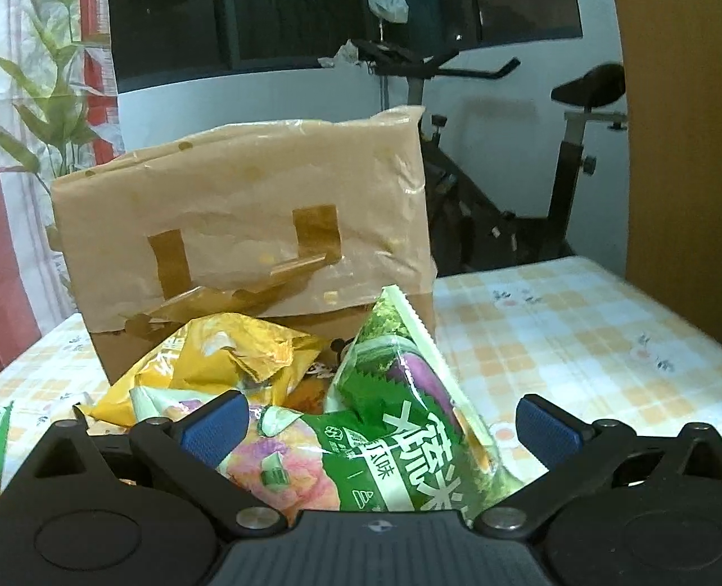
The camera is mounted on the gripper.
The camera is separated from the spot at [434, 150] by 132.4 centimetres.
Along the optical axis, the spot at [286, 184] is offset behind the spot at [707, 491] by 21.2 centimetres.
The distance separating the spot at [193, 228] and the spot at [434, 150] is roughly 119.1 centimetres.
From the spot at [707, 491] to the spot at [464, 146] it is 161.6 centimetres.
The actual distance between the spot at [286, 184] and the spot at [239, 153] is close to 3.7 centimetres.
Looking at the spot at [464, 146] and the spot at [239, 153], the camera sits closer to the spot at [239, 153].
